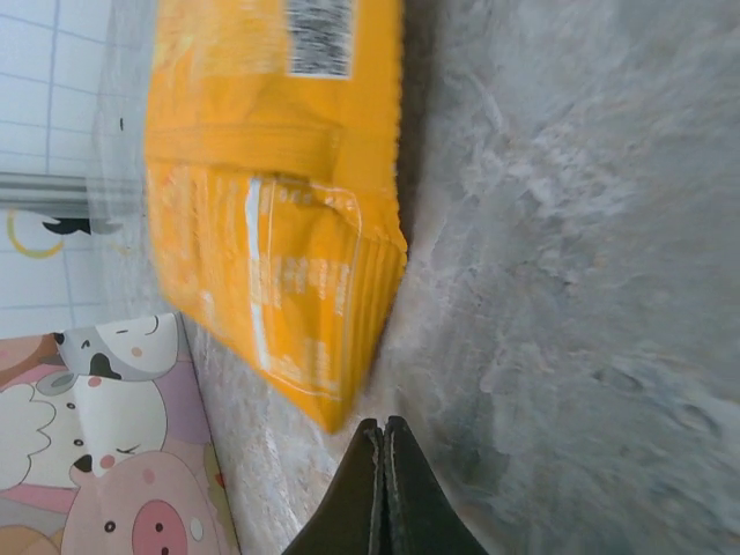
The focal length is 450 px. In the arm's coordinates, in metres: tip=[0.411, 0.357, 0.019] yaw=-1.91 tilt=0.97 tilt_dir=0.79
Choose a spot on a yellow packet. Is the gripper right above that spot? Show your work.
Yellow packet: at (273, 116)
Spot straight below the gripper: (414, 433)
Error right in the image ≈ -0.017 m
Error up in the image ≈ 0.068 m
Image right, in the arm's axes = (cos(yaw), sin(yaw)) = (cos(-1.91), sin(-1.91)) = (-0.333, -0.943)
Image up, in the arm's axes = (-sin(yaw), cos(yaw)) = (0.943, -0.333)
Move = error right × image right + error up × image up = -0.017 × (-0.333, -0.943) + 0.068 × (0.943, -0.333) = (0.070, -0.007) m
Goal = tip + move = (0.411, 0.357) + (0.070, -0.007) = (0.481, 0.350) m
Length of the move = √(0.070² + (-0.007)²) = 0.070 m
Lined up (within 0.02 m)? 0.070 ≥ 0.02, so no
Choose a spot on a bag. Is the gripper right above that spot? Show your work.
Bag: at (109, 465)
Spot straight below the gripper: (414, 433)
Error right in the image ≈ -0.124 m
Error up in the image ≈ -0.045 m
Image right, in the arm's axes = (cos(yaw), sin(yaw)) = (cos(-1.91), sin(-1.91)) = (-0.333, -0.943)
Image up, in the arm's axes = (-sin(yaw), cos(yaw)) = (0.943, -0.333)
Move = error right × image right + error up × image up = -0.124 × (-0.333, -0.943) + (-0.045) × (0.943, -0.333) = (-0.001, 0.132) m
Goal = tip + move = (0.411, 0.357) + (-0.001, 0.132) = (0.410, 0.489) m
Length of the move = √((-0.001)² + 0.132²) = 0.132 m
Lined up (within 0.02 m)? 0.132 ≥ 0.02, so no
